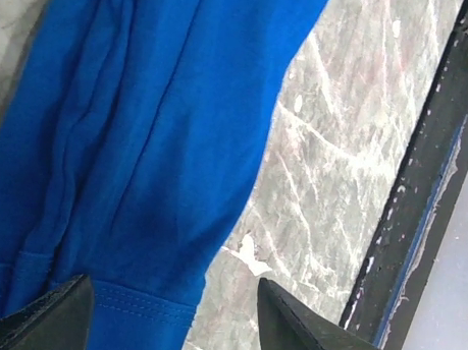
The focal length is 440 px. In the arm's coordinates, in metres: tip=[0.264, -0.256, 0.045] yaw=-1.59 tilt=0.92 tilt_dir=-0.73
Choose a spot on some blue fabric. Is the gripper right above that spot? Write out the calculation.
Blue fabric: at (124, 162)
Spot straight below the gripper: (150, 276)
Error right in the picture ≈ -0.010 m
Error up in the picture ≈ 0.042 m
Picture right, in the arm's axes = (cos(yaw), sin(yaw)) = (cos(-1.59), sin(-1.59)) = (-0.019, -1.000)
Picture up, in the arm's axes = (-sin(yaw), cos(yaw)) = (1.000, -0.019)
Move = error right * picture right + error up * picture up = -0.010 * (-0.019, -1.000) + 0.042 * (1.000, -0.019) = (0.042, 0.009) m
Target = tip + move = (0.264, -0.256) + (0.042, 0.009) = (0.306, -0.247) m
Distance to move = sqrt(0.042^2 + 0.009^2) = 0.043 m
Lined up (within 0.02 m)? 0.043 >= 0.02, so no
